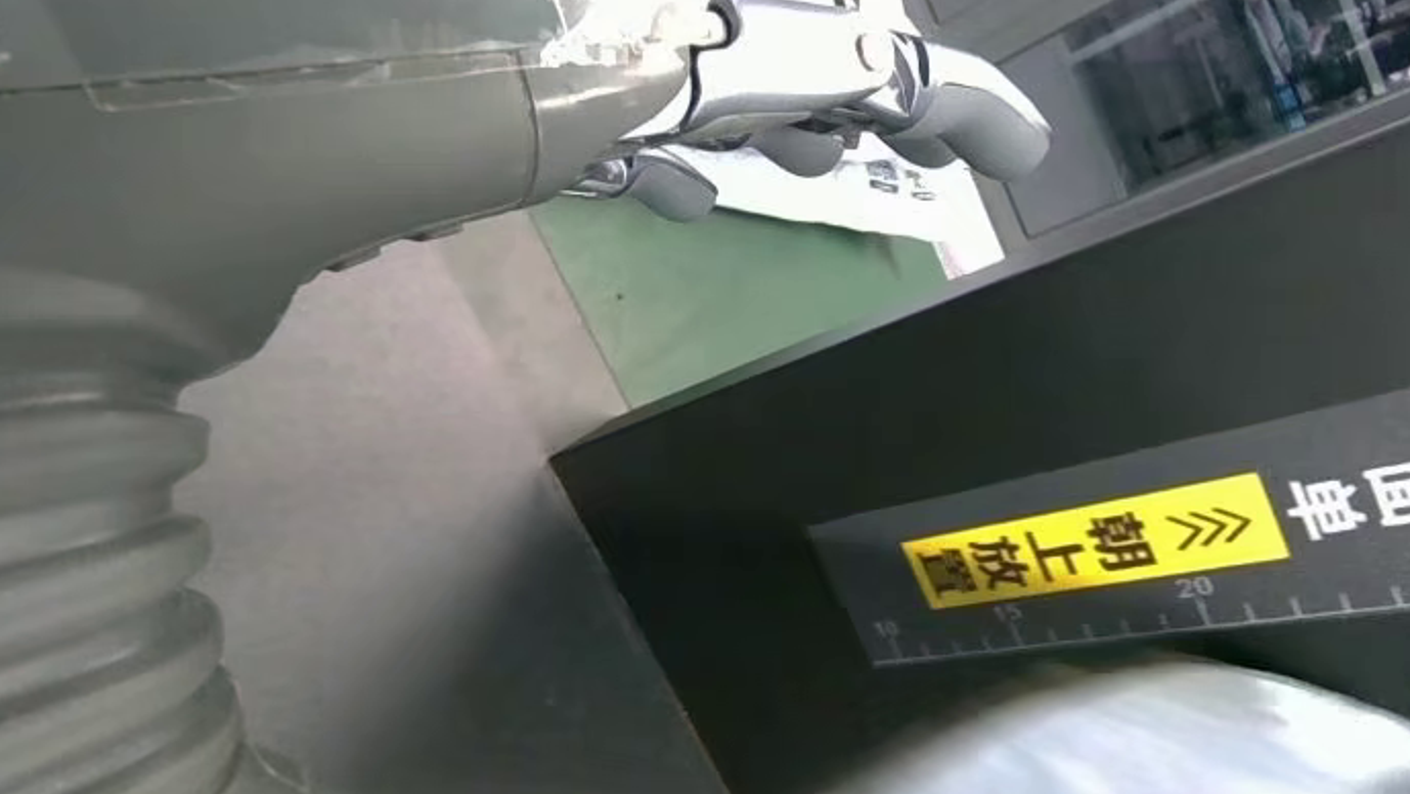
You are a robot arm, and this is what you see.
Measure longest side of the yellow label. [inches]
=> 3.2 in
